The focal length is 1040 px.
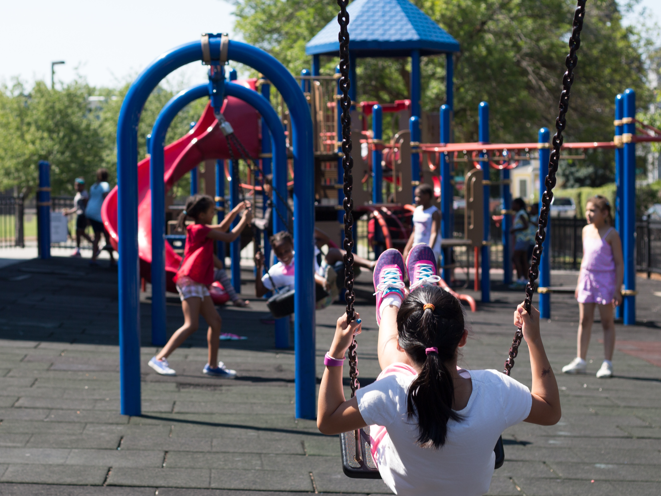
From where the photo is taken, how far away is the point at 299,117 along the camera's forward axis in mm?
7756

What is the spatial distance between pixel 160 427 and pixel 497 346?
18.3ft

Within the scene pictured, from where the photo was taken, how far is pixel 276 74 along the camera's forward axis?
7.68m

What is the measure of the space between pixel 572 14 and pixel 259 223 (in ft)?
65.4

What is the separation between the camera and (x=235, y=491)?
562 cm

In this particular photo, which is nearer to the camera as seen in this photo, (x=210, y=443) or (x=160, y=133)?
(x=210, y=443)

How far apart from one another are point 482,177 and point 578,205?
2760cm

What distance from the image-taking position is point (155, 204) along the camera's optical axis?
1042cm

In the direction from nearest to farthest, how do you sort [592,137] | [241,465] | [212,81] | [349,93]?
[349,93] → [241,465] → [212,81] → [592,137]

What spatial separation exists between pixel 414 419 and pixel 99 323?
921cm

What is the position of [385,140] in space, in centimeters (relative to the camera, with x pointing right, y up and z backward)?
(148, 292, -2860)

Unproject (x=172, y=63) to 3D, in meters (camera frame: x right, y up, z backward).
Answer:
(-1.17, 1.37, -7.66)

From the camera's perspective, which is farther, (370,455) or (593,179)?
(593,179)

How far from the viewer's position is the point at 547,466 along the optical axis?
6.46 metres

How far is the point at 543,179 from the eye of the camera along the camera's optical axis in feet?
59.7

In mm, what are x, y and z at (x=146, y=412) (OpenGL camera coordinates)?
(-1336, -1198, -7462)

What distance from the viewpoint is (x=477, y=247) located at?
17142 mm

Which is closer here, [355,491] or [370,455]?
[370,455]

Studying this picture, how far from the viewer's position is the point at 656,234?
22314 millimetres

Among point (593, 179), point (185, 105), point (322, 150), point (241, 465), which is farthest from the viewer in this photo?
point (593, 179)

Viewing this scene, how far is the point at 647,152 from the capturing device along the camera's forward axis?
4071 cm

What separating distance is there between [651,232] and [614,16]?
10.9 metres

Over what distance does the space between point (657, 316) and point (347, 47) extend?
12.2m
